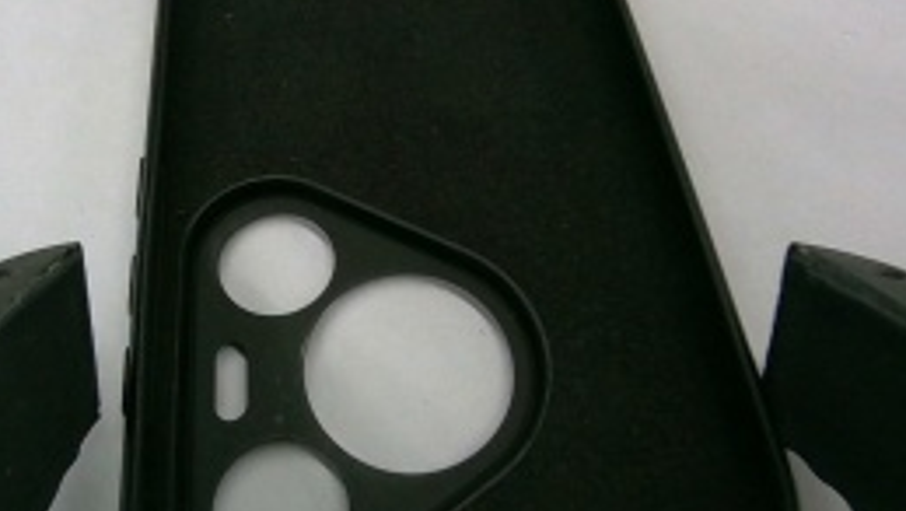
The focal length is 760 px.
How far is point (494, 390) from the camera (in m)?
0.104
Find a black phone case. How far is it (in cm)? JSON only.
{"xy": [404, 85], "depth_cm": 12.8}
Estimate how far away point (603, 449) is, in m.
0.099
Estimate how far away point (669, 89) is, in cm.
12.6
